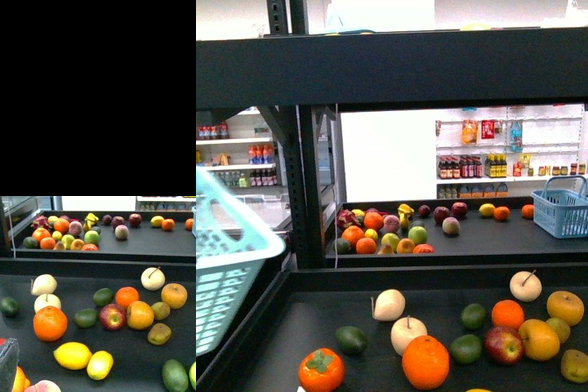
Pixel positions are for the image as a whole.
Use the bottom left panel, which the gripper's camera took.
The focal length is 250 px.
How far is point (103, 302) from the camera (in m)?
0.88
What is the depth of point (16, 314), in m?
0.82
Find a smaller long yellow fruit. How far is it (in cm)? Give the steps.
Pixel: (100, 365)
Opposite edges: (93, 379), (106, 352)
Size in pixels = sqrt((106 - 93)**2 + (379 - 352)**2) = 30 px
Actual size ~ 7.4 cm
Depth = focal length * actual size / size in pixels = 250 * 7.4 / 30 = 61.7 cm
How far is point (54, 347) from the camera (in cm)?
70.4
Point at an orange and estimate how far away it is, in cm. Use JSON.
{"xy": [50, 323], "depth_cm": 68.8}
